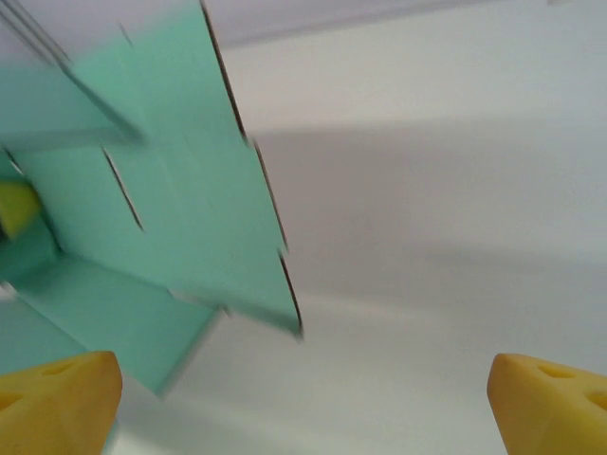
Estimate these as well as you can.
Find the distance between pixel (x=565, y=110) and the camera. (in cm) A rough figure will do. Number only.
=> 30
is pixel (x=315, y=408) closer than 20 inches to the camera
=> Yes.
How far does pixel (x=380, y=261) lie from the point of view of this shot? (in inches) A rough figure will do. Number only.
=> 11
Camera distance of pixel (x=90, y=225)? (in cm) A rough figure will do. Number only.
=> 21
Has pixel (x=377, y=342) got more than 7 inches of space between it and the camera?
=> Yes.
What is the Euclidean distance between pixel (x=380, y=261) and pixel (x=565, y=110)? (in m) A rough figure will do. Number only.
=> 0.20
